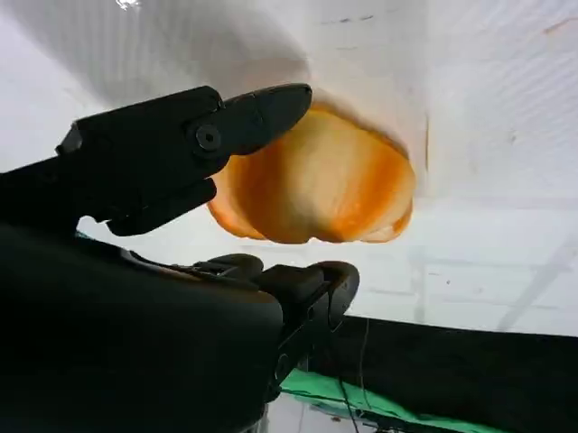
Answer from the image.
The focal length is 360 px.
Say how far the roll near x=316, y=179 is from pixel x=414, y=82. In centimetres, please.
5.1

What is the depth value of the roll near x=316, y=179 in centimetres?
14.5

Estimate the distance from the camera to pixel x=442, y=119. In centimetres, please.
14.3

Under 50 cm from the camera, pixel x=502, y=300?
yep

Next, the distance between pixel x=83, y=51 and pixel x=36, y=32. In centimetres, please.
1.8

How distant is pixel x=402, y=40 from pixel x=442, y=119 in centimetres?
4.1

How far is pixel x=36, y=32 from me, looking through this camera in centimetres?
14.5

If you stretched a string from pixel x=462, y=123 straight to pixel x=502, y=300, how long would it be in centimetres?
24.2

